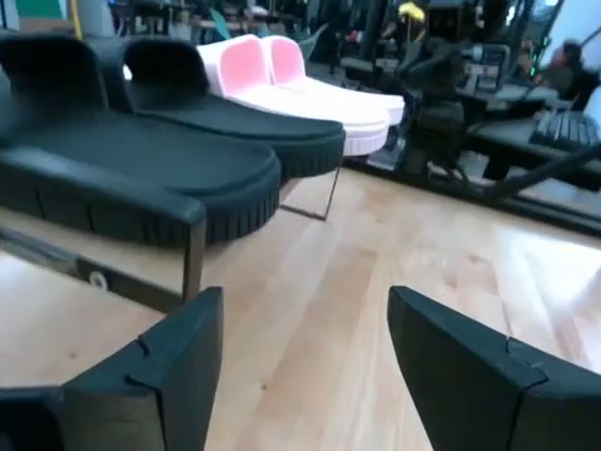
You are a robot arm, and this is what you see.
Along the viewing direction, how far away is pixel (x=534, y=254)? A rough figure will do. Around 580 millimeters
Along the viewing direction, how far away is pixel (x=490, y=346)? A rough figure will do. Around 73 millimeters
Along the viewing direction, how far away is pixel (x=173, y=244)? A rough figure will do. Around 136 millimeters
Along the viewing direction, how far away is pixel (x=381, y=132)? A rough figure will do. Around 319 millimeters
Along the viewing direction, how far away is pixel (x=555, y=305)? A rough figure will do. Around 472 millimeters
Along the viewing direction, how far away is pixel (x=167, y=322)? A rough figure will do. Around 80 millimeters
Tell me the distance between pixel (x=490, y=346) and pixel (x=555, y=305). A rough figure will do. Around 477 millimeters
